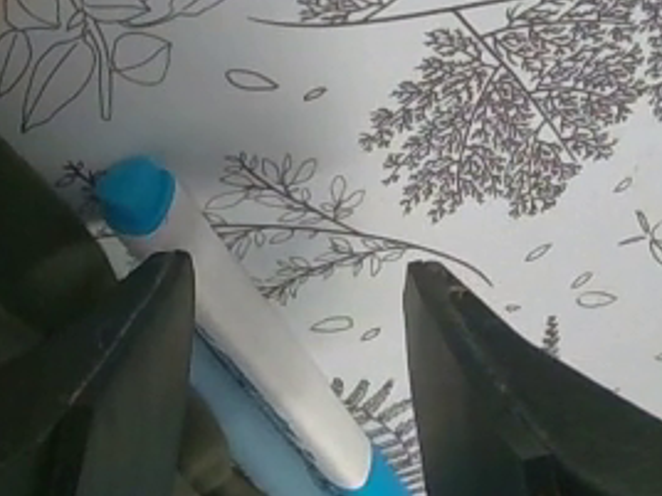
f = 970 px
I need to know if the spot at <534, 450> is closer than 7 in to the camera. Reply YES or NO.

YES.

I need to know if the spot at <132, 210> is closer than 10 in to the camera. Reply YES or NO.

YES.

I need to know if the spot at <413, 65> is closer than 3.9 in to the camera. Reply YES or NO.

NO.

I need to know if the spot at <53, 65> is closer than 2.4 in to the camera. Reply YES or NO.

NO.

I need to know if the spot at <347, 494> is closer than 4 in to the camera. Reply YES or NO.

NO.

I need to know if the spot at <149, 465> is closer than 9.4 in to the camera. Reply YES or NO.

YES.

